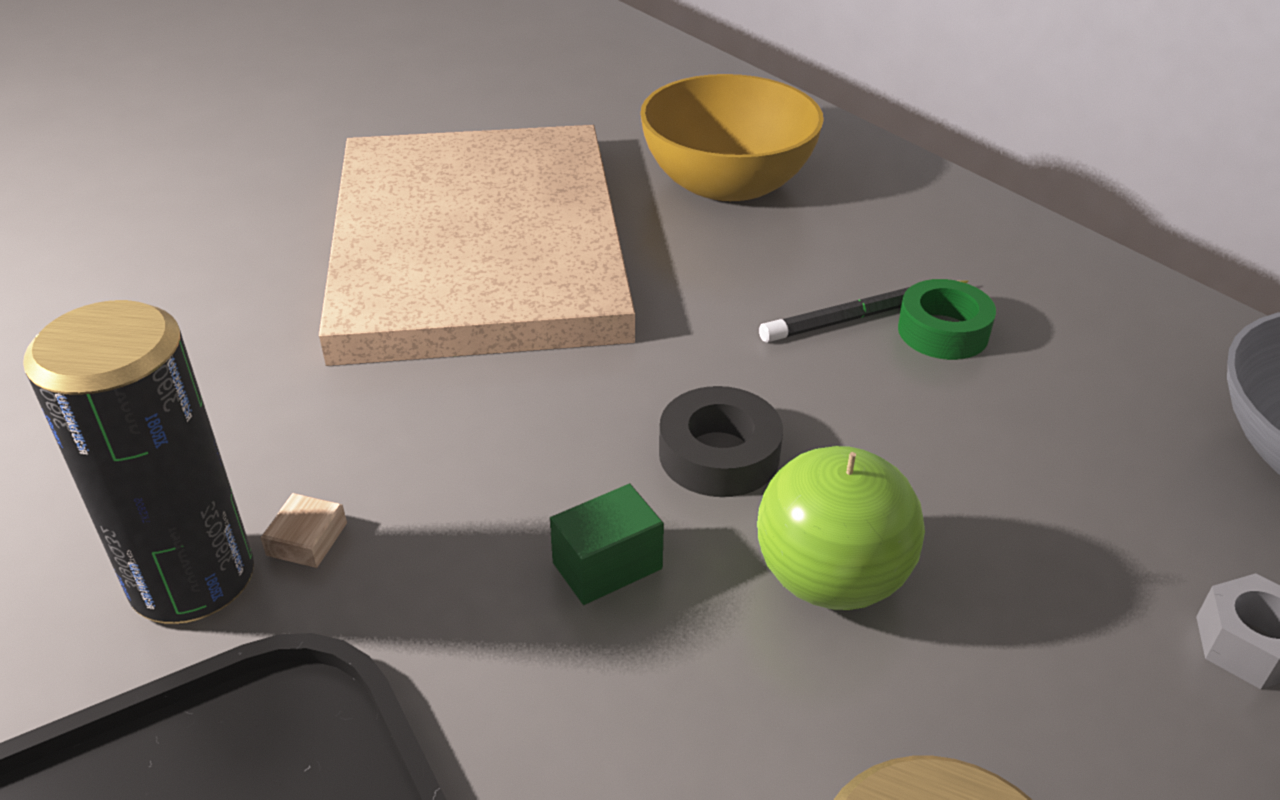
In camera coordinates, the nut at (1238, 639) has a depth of 18 in.
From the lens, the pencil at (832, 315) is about 25 in away.
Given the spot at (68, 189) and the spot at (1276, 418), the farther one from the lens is the spot at (68, 189).
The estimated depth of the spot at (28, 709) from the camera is 17 in.
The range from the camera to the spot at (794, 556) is 18 in.
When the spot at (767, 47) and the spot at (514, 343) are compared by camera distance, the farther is the spot at (767, 47).
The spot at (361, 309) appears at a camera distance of 24 in.
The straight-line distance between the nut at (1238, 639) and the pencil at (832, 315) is 10 in.
